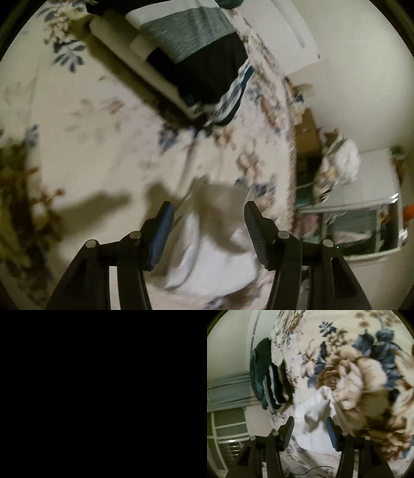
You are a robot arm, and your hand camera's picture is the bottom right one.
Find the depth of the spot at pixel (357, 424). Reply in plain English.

Measured from the camera, the spot at pixel (357, 424) is 6.9in away.

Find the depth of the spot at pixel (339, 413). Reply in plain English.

Measured from the camera, the spot at pixel (339, 413) is 8.5in away.

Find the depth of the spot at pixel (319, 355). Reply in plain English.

Measured from the camera, the spot at pixel (319, 355) is 10.0in away.

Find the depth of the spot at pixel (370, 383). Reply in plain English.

Measured from the camera, the spot at pixel (370, 383) is 5.4in away.

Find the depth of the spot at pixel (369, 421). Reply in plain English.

Measured from the camera, the spot at pixel (369, 421) is 5.8in away.

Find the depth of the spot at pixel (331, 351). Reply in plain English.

Measured from the camera, the spot at pixel (331, 351) is 8.2in away.

